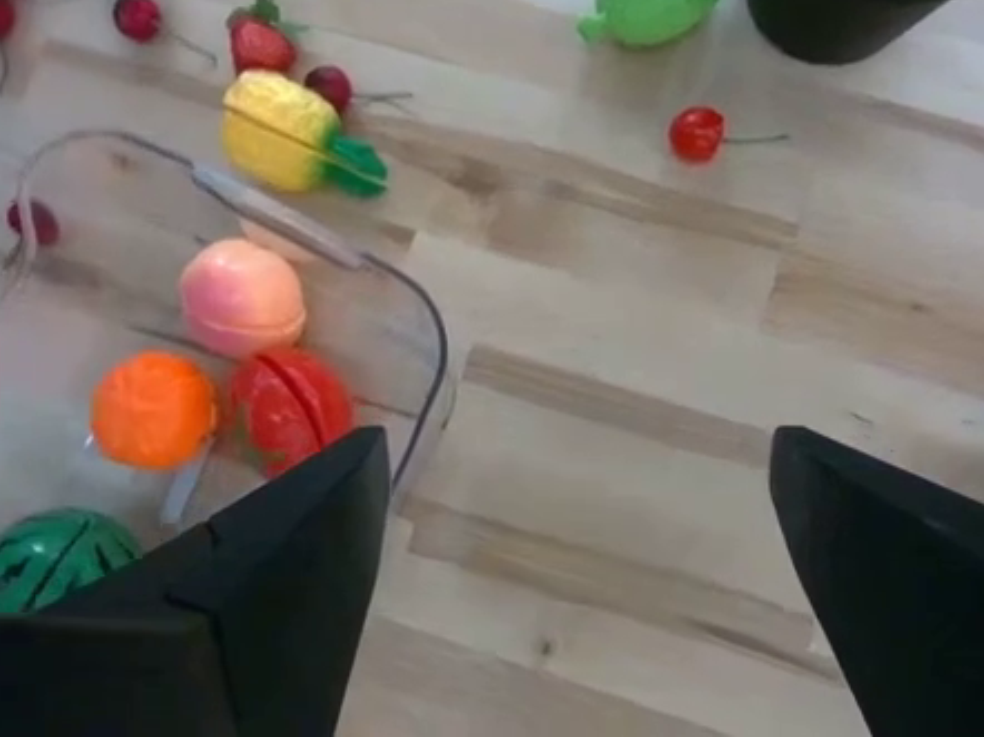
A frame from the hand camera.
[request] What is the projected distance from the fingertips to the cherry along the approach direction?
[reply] 10.1 inches.
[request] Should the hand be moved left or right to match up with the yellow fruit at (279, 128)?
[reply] Left.
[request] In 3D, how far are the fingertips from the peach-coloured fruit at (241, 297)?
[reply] 9.4 inches.
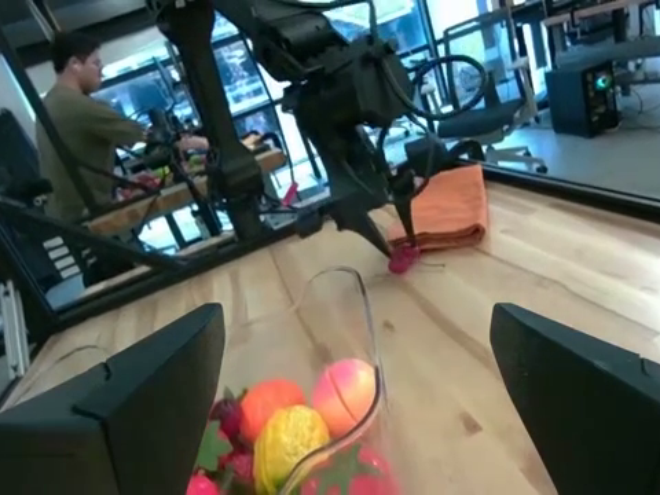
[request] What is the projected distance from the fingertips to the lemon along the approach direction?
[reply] 4.5 inches.
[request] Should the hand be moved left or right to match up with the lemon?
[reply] Left.
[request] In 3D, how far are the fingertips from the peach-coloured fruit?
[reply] 8.0 inches.
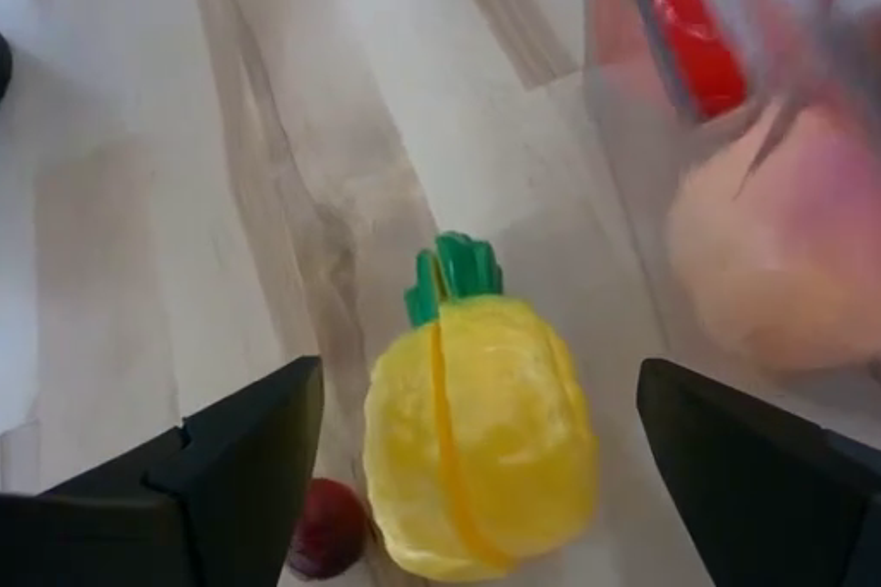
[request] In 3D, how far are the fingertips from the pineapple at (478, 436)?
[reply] 0.5 inches.
